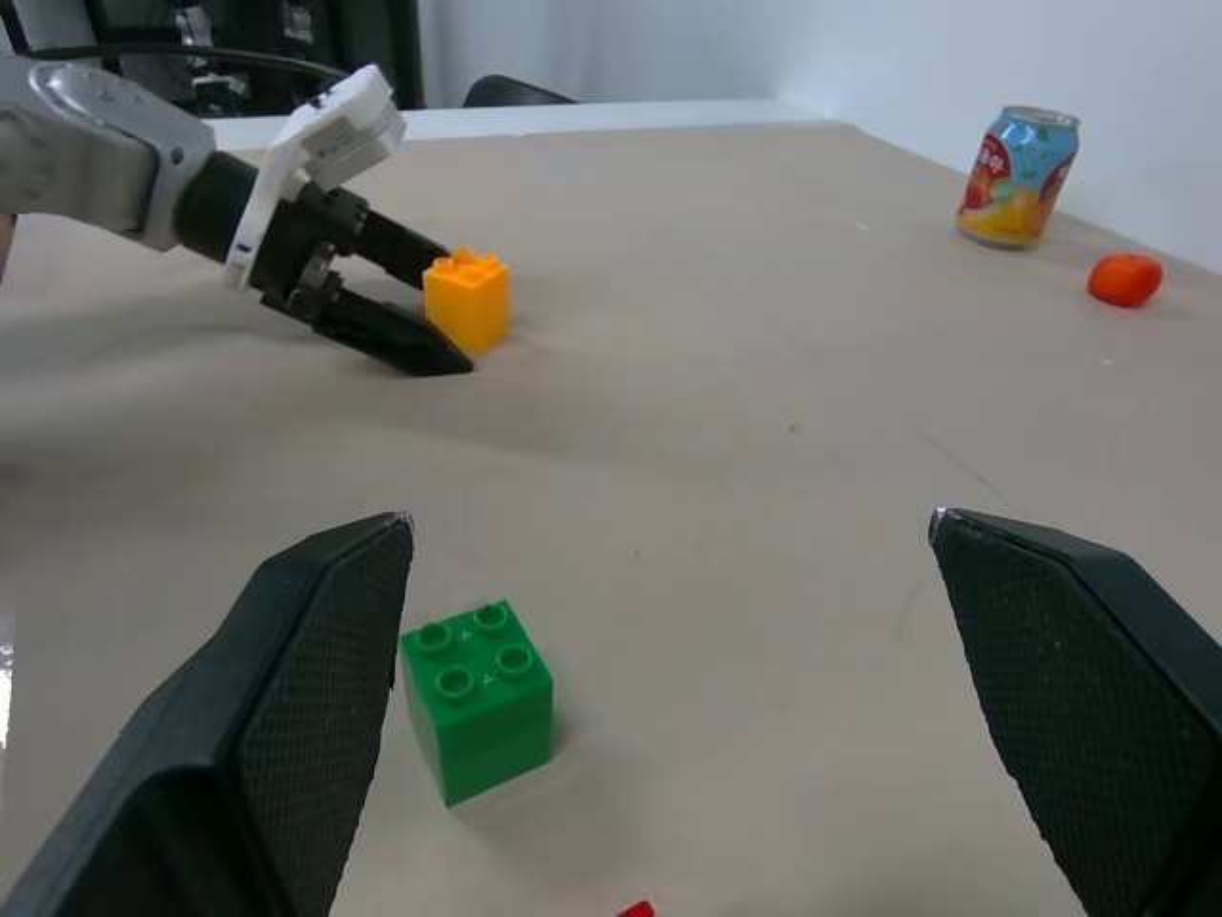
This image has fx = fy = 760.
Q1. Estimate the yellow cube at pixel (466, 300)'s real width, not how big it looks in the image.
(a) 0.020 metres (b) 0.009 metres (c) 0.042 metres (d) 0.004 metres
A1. c

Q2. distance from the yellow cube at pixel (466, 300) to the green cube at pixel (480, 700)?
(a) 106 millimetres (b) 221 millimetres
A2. b

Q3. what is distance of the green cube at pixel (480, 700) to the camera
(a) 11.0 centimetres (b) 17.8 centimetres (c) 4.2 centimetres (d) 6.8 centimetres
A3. b

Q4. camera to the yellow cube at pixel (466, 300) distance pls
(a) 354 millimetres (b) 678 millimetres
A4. a

